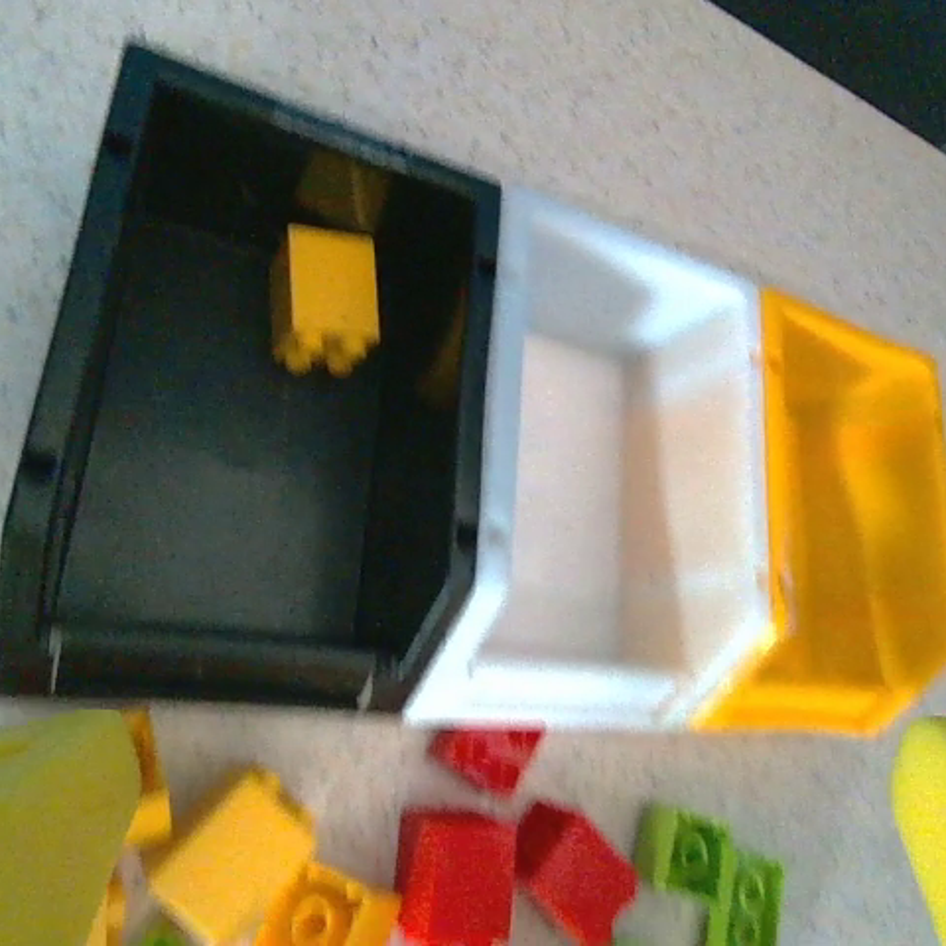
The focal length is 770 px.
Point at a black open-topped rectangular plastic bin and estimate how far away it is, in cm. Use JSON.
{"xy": [235, 527], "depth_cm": 27.0}
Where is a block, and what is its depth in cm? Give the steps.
Pixel: (576, 878)
Edges: (539, 905), (604, 839)
Apparent size = √((604 - 539)² + (905 - 839)²) = 93 px
Actual size ≈ 3.3 cm
Distance from the camera = focal length · actual size / apparent size = 770 · 3.3 / 93 = 27.3 cm
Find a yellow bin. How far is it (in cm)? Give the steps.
Pixel: (862, 521)
Edges: (822, 729), (883, 340)
Apparent size = √((883 - 822)² + (729 - 340)²) = 394 px
Actual size ≈ 18.0 cm
Distance from the camera = focal length · actual size / apparent size = 770 · 18.0 / 394 = 35.2 cm
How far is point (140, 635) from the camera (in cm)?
21.4
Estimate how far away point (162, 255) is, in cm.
27.7
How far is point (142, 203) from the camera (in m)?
0.267
